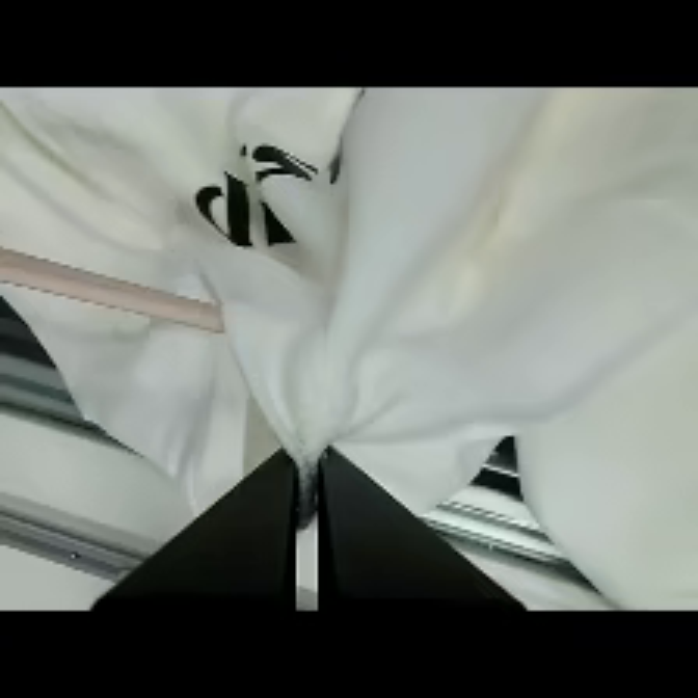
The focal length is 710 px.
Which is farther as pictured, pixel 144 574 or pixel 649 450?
pixel 649 450

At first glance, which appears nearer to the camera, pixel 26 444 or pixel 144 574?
pixel 144 574

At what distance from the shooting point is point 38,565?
576 mm

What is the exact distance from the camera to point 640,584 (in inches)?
18.10

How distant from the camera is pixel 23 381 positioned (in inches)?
21.74

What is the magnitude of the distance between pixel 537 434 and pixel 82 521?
34.7 cm

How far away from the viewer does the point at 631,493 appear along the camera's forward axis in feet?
1.49

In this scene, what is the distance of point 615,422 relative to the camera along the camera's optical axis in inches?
17.39

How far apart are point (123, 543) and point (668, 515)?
0.39 metres

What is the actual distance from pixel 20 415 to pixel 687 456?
0.47 meters

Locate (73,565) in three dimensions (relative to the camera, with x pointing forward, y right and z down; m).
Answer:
(0.566, -0.182, 0.142)

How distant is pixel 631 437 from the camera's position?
445 mm

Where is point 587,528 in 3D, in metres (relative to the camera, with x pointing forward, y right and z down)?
(0.464, 0.185, 0.092)

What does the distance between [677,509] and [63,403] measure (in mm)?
434

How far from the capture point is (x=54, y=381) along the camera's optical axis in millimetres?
544

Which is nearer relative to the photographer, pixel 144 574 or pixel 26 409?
pixel 144 574

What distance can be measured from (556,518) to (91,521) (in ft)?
1.13

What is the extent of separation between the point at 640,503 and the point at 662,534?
2.4cm

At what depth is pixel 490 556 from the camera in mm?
489

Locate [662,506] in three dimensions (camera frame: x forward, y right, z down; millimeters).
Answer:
(451, 227, 76)

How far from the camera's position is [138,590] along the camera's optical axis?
0.14 meters
